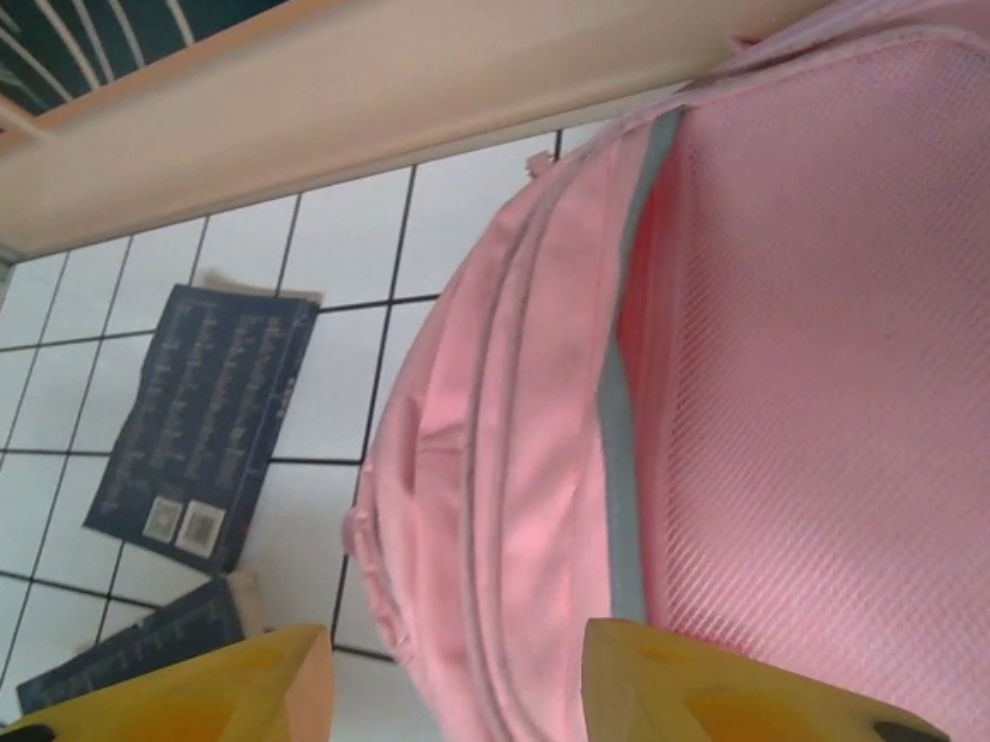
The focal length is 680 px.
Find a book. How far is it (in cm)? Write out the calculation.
Location: (182, 481)
Edges: (157, 552), (252, 294)
Size in the image = √((252 - 157)² + (552 - 294)²) = 275 px
Real size ≈ 18.3 cm
Depth = focal length × real size / size in the image = 680 × 18.3 / 275 = 45.3 cm
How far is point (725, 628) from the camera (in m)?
0.164
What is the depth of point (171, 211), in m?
0.570
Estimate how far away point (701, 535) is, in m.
0.172
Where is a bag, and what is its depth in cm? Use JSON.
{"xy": [688, 407], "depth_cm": 18.5}
